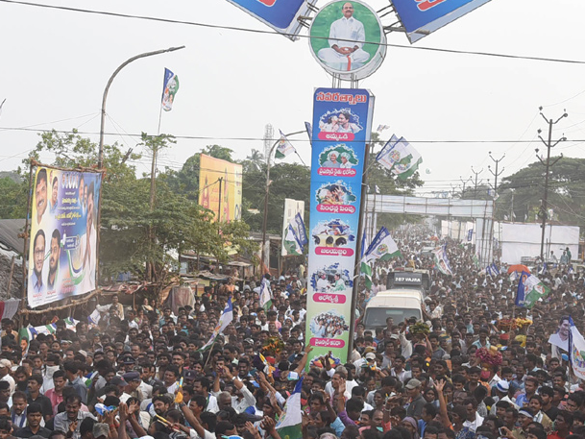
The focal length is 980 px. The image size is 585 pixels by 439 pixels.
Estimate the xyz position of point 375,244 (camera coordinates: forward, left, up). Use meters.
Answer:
(17.35, -1.45, -0.44)

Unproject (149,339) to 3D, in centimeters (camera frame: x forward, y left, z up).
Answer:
(1691, 248, -208)

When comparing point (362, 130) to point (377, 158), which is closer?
point (362, 130)

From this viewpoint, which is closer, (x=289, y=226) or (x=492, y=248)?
(x=289, y=226)

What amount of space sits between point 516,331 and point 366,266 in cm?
623

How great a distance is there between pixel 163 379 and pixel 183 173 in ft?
201

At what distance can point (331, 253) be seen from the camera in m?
15.4

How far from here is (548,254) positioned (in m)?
51.0

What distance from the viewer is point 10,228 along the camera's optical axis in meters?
25.5

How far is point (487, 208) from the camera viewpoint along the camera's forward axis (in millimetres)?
69773

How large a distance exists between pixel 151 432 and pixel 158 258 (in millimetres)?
17267

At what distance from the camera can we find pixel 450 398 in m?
11.3

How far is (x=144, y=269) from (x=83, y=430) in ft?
56.8

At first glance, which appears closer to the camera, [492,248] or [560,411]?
[560,411]

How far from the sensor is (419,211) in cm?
6934

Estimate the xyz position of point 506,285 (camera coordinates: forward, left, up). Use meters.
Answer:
(38.03, -8.20, -2.54)

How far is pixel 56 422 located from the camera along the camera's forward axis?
9027mm

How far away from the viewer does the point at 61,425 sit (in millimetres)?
8897

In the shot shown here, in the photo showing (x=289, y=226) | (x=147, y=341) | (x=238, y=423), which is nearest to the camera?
(x=238, y=423)

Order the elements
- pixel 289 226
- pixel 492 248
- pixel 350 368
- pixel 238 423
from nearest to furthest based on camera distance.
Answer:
1. pixel 238 423
2. pixel 350 368
3. pixel 289 226
4. pixel 492 248

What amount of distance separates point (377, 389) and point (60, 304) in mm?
8830

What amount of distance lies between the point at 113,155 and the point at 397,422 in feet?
73.8

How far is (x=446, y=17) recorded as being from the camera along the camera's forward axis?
596 inches
